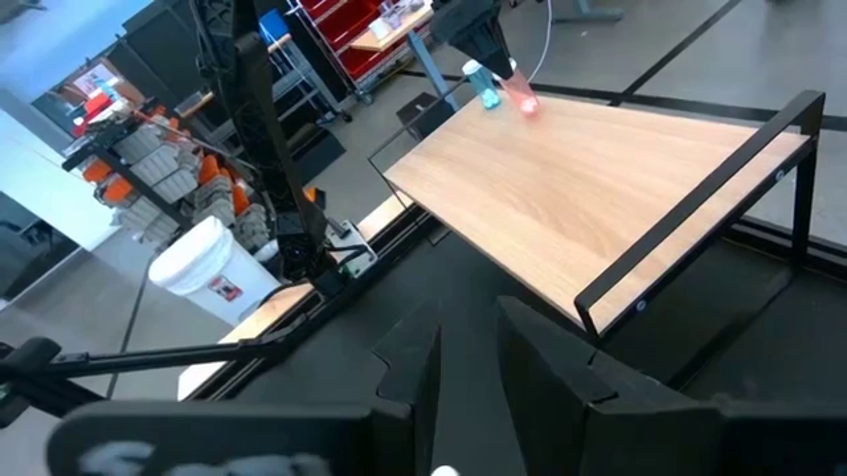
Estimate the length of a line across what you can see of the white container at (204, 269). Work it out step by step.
Actual size ≈ 38.4 cm
Opposite edges: (190, 299), (242, 248)
Apparent size = sqrt((242 - 190)^2 + (299 - 248)^2) = 73 px
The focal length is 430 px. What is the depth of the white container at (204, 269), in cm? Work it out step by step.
Depth = focal length * actual size / apparent size = 430 * 38.4 / 73 = 226.2 cm
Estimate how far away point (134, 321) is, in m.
3.388
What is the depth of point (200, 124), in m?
3.732
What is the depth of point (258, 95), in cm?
48.8
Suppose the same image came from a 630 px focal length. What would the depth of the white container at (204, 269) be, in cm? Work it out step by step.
Depth = focal length * actual size / apparent size = 630 * 38.4 / 73 = 331.4 cm
